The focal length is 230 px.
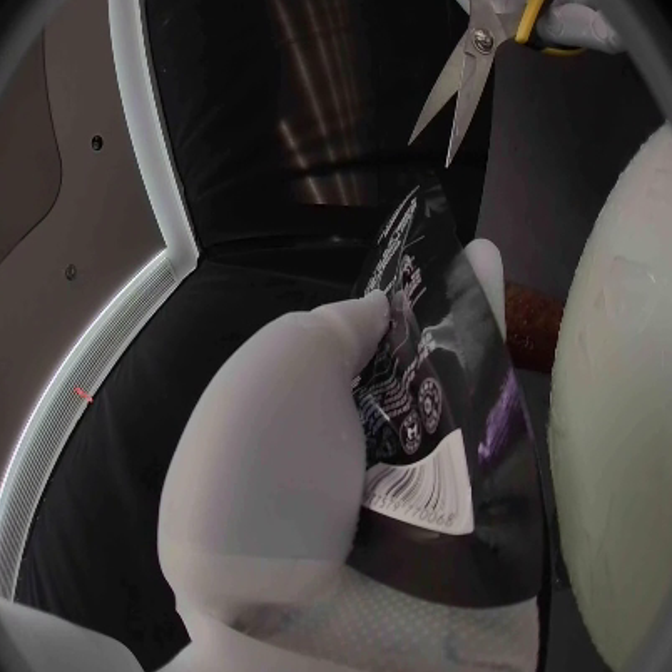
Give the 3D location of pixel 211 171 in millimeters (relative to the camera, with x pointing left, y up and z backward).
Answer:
(659, 721, -1001)

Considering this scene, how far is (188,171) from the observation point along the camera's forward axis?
100.4 centimetres

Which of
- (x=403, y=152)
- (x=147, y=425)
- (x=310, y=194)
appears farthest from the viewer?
(x=310, y=194)

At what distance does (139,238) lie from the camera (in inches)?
35.71

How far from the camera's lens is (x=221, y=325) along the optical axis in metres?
0.914

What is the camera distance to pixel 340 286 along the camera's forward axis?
39.55 inches

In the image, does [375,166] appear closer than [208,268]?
Yes

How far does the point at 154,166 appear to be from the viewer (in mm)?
873

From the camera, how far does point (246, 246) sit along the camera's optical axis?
124.6 centimetres

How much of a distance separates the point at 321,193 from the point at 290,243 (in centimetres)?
29.5

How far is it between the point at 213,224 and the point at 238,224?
17.9 centimetres

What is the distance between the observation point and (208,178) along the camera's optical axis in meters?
1.023

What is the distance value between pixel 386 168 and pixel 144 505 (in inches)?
52.91

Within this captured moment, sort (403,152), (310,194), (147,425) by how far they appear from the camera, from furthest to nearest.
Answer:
(310,194) → (403,152) → (147,425)

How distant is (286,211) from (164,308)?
0.800 m

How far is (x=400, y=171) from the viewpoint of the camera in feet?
2.831

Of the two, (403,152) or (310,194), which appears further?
(310,194)

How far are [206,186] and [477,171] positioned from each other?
4.359 feet

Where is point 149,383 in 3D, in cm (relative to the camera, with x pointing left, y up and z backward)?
(77.3, -14.6, -74.2)

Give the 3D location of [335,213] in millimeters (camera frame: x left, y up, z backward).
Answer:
(3, 492, -1078)

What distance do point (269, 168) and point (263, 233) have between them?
0.301 metres

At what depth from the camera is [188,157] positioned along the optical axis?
956 millimetres

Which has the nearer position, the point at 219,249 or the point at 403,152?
the point at 403,152
